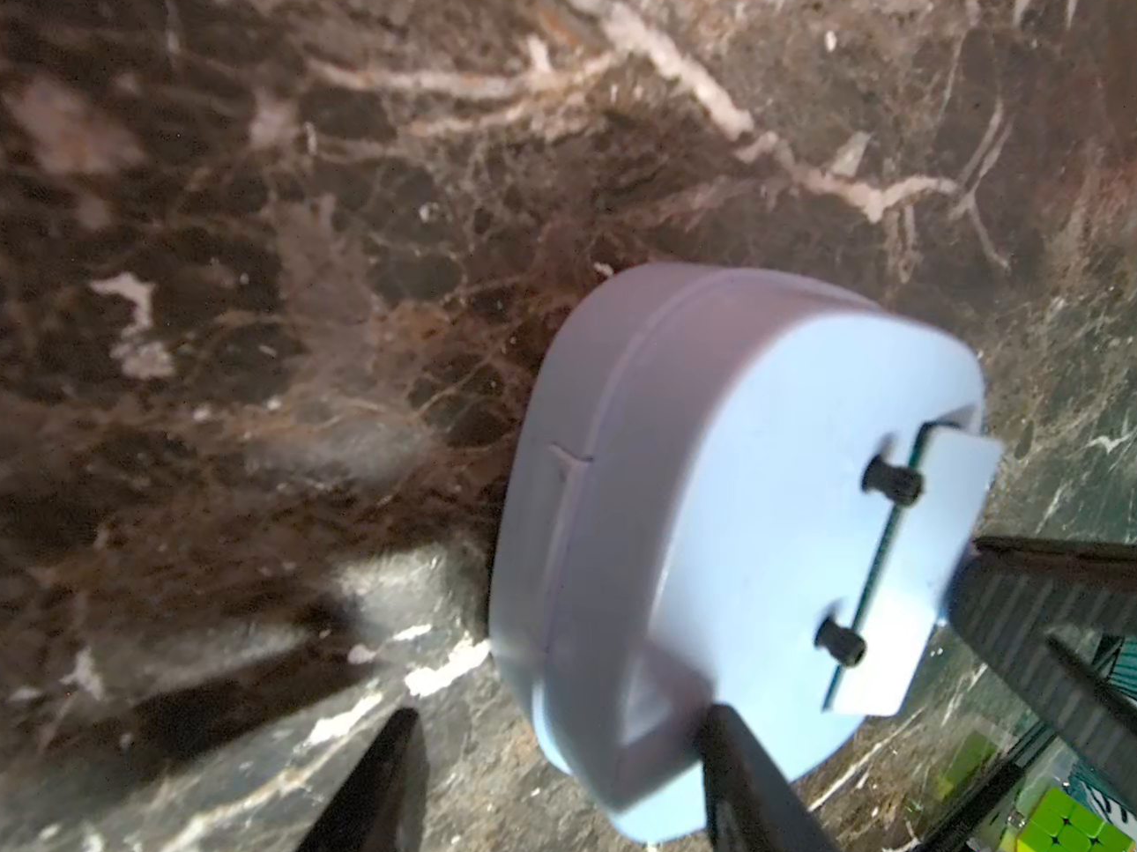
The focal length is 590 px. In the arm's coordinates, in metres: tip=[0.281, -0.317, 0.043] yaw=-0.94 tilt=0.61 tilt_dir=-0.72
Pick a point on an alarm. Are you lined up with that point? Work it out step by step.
Alarm: at (687, 530)
Where the gripper would land if it went straight down: (557, 738)
Error right in the picture ≈ 0.011 m
Error up in the picture ≈ 0.039 m
Picture right, in the arm's axes = (cos(yaw), sin(yaw)) = (cos(-0.94), sin(-0.94)) = (0.590, -0.808)
Picture up, in the arm's axes = (-sin(yaw), cos(yaw)) = (0.808, 0.590)
Move = error right × picture right + error up × picture up = 0.011 × (0.590, -0.808) + 0.039 × (0.808, 0.590) = (0.038, 0.014) m
Goal = tip + move = (0.281, -0.317) + (0.038, 0.014) = (0.319, -0.303) m
Length of the move = √(0.038² + 0.014²) = 0.040 m
Lined up (within 0.02 m)? 0.040 ≥ 0.02, so no
